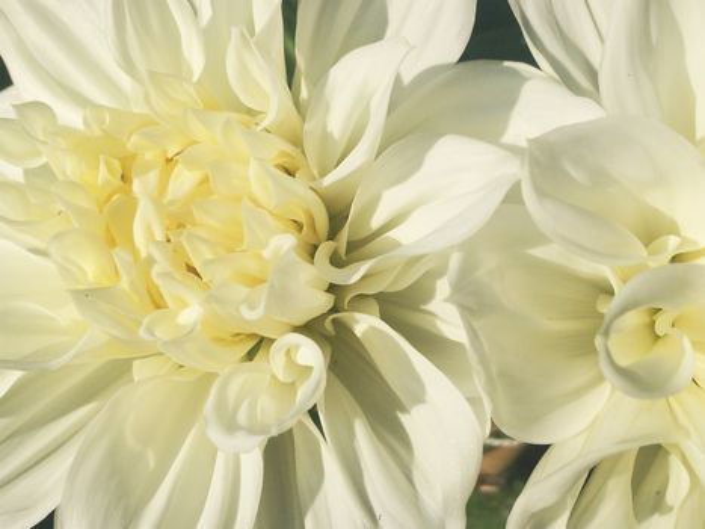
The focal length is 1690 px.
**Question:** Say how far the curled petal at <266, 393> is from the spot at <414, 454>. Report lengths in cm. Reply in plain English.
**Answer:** As the crow flies, the curled petal at <266, 393> to the spot at <414, 454> is 3.1 cm.

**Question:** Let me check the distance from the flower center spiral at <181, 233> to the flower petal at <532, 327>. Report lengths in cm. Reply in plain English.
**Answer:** Going straight from the flower center spiral at <181, 233> to the flower petal at <532, 327> covers 7.1 cm.

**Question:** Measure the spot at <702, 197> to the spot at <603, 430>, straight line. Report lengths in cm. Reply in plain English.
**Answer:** As the crow flies, the spot at <702, 197> to the spot at <603, 430> is 4.6 cm.

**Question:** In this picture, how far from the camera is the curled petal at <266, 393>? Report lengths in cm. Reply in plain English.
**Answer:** The camera depth at the curled petal at <266, 393> is 32.8 cm.

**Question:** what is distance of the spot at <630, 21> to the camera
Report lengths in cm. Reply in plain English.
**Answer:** The estimated depth of the spot at <630, 21> from the camera is 30.5 cm.

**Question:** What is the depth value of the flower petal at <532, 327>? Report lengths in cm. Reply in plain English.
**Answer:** From where the picture was taken, the flower petal at <532, 327> is about 31.5 cm away.

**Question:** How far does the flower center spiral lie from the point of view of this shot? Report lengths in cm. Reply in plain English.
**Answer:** The range from the camera to the flower center spiral is 32.9 cm.

